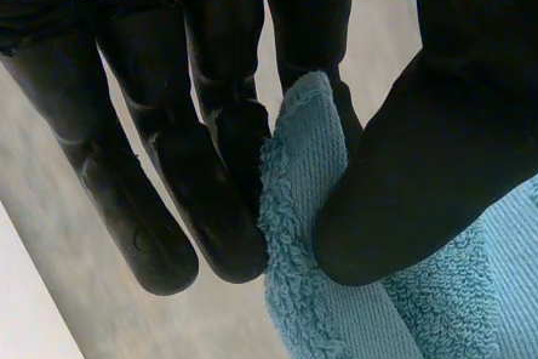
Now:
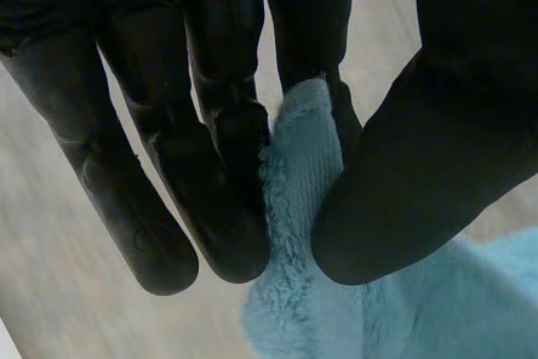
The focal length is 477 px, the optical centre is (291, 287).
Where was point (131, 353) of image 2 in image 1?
[177, 355]
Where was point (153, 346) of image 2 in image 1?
[196, 349]
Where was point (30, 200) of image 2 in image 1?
[89, 221]
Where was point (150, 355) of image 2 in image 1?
[194, 357]
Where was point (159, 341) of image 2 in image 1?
[202, 345]
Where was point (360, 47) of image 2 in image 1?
[387, 78]
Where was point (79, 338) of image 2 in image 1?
[132, 342]
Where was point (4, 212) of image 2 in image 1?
[66, 232]
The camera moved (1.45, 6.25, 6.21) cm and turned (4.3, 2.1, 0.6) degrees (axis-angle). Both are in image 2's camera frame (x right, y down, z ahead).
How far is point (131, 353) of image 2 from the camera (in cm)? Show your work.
Same point in image 1: (177, 355)
Lens distortion: small
Corrected for the turn = (177, 355) rotated by (-4.3, -2.1, -0.6) degrees = (158, 394)
Shift in y = 394 − 353 = 41 px
Pixels from centre = 394 − 287 = 107 px
Depth = (focal length × move down − pixels from centre × move ahead) / shift = (477 × 6.25 − 107 × 6.21) / 41 = (2981.25 − 664.47) / 41 = 2316.78 / 41 = 56.5 cm
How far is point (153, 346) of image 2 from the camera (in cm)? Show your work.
Same point in image 1: (196, 349)
Lens distortion: small
Corrected for the turn = (196, 349) rotated by (-4.3, -2.1, -0.6) degrees = (177, 388)
Shift in y = 388 − 346 = 42 px
Pixels from centre = 388 − 287 = 101 px
Depth = (focal length × move down − pixels from centre × move ahead) / shift = (477 × 6.25 − 101 × 6.21) / 42 = (2981.25 − 627.21) / 42 = 2354.04 / 42 = 56.0 cm
